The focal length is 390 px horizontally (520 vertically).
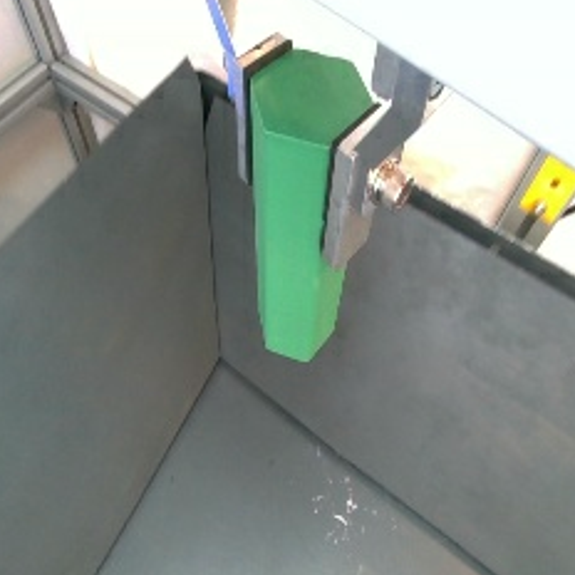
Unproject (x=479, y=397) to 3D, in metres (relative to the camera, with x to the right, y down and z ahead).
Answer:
(0.174, 0.075, 0.356)

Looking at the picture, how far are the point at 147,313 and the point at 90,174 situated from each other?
0.11 m

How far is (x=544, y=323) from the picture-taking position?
33.5cm

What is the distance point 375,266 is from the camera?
1.234ft

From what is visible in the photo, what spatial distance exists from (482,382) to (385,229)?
0.14 m

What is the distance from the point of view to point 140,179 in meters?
0.37

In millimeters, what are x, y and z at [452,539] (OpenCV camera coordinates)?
(157, 180, 374)

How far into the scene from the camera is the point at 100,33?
631mm

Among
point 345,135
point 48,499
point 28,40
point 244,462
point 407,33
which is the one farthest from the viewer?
point 28,40

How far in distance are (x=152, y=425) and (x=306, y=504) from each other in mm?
165

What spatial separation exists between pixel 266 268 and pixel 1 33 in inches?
28.66

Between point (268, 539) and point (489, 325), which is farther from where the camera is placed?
point (268, 539)

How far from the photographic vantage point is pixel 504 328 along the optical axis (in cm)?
34.5

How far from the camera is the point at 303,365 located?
40.6cm

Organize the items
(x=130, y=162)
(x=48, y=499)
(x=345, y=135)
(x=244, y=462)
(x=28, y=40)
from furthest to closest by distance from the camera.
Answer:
1. (x=28, y=40)
2. (x=244, y=462)
3. (x=130, y=162)
4. (x=48, y=499)
5. (x=345, y=135)

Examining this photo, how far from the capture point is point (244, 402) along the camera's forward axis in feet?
1.41

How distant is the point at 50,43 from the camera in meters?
0.67

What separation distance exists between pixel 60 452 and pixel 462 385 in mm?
358

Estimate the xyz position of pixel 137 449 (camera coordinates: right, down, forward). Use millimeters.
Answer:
(-146, 119, 373)

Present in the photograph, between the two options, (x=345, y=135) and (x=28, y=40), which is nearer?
(x=345, y=135)

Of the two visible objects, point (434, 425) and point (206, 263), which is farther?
point (206, 263)

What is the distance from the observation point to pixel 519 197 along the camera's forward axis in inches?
15.25

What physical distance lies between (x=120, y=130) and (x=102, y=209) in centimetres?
6.0
